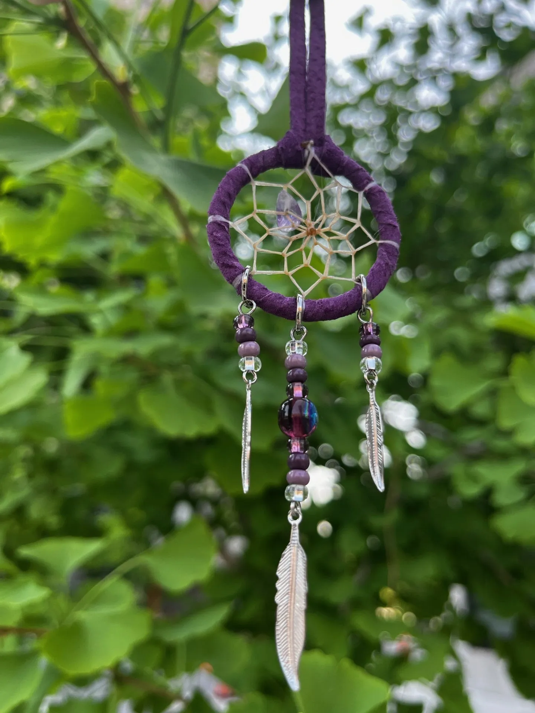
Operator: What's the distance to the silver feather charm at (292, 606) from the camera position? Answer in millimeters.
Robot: ~136 millimeters
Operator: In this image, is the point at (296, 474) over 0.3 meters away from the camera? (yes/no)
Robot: no
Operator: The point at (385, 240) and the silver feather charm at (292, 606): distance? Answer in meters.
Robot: ~0.078 meters
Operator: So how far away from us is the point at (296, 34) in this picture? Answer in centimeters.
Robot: ~15.3 centimeters
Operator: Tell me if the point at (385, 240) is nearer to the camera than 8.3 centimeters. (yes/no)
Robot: no
